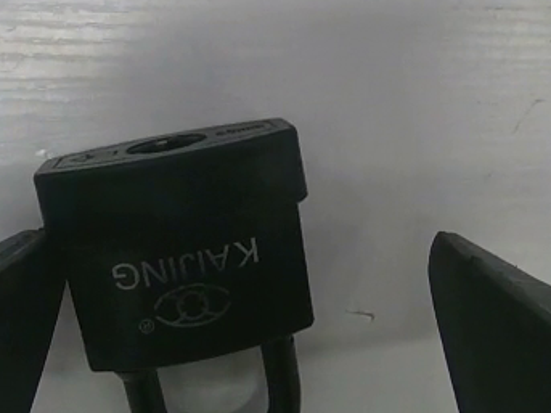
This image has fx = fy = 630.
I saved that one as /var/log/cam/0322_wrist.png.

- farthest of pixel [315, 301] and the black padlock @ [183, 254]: pixel [315, 301]
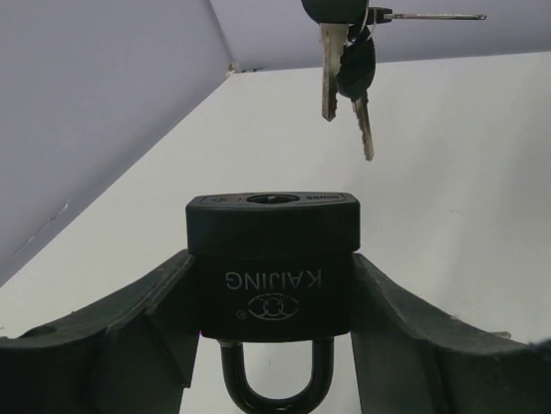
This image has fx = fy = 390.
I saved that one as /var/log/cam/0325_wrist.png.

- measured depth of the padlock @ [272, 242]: 11.9 centimeters
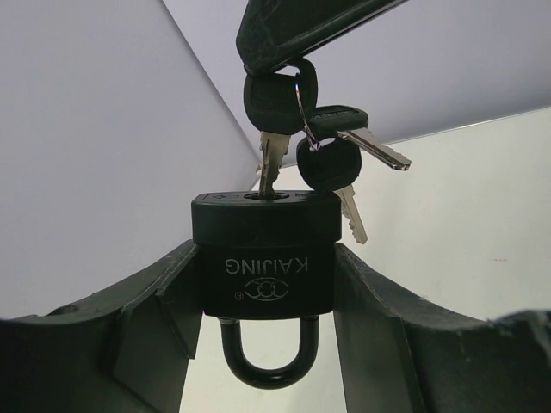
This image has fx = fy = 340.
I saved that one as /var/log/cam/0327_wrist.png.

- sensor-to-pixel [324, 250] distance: 12.3 centimeters
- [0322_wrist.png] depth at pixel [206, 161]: 13.0 centimeters
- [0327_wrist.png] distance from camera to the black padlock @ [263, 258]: 11.9 centimeters
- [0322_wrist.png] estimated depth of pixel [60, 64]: 14.6 centimeters
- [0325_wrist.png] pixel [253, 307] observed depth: 12.2 centimeters
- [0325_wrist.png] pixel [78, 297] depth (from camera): 43.0 centimeters
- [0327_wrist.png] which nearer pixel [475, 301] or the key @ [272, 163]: the key @ [272, 163]
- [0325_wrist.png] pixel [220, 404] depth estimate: 28.5 centimeters
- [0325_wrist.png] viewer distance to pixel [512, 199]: 33.4 centimeters
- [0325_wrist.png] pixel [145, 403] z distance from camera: 8.7 centimeters
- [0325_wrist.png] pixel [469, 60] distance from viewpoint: 53.0 centimeters
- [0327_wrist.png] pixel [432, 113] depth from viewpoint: 65.0 centimeters
